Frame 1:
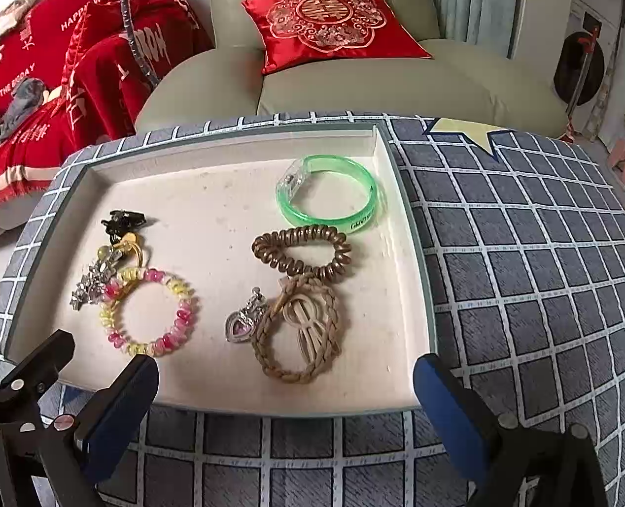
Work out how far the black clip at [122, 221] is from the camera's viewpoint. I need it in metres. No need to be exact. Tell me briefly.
Roughly 0.21 m.
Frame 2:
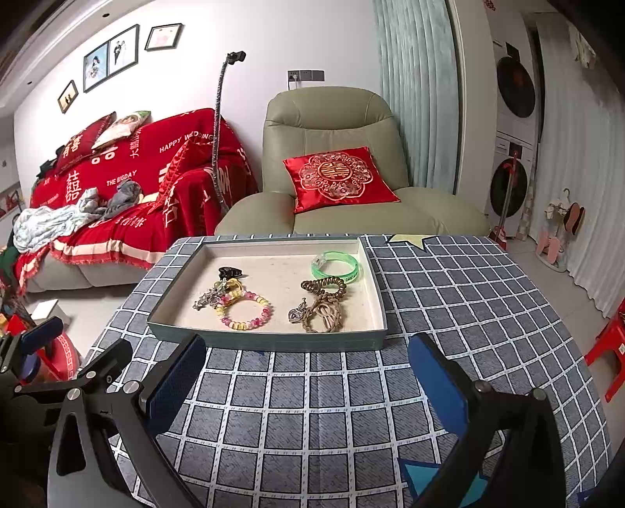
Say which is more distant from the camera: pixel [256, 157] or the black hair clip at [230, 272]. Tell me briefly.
Looks like pixel [256, 157].
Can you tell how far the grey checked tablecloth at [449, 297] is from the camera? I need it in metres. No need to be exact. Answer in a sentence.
It's 0.31 m away.
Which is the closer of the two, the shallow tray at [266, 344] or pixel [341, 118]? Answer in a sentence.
That would be the shallow tray at [266, 344].
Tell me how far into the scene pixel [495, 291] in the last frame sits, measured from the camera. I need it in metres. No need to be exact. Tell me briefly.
Roughly 0.31 m.
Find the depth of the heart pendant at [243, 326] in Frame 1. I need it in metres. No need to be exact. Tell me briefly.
0.17 m.
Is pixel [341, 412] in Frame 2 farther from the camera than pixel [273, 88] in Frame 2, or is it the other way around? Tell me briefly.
Looks like pixel [273, 88] in Frame 2.
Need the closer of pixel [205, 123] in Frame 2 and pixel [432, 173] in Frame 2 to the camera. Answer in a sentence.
It's pixel [432, 173] in Frame 2.
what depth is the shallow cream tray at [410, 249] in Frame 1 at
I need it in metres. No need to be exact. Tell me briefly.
Depth: 0.17 m.
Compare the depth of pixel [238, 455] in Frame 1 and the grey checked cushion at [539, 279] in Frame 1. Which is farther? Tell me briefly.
The grey checked cushion at [539, 279] in Frame 1, I'd say.
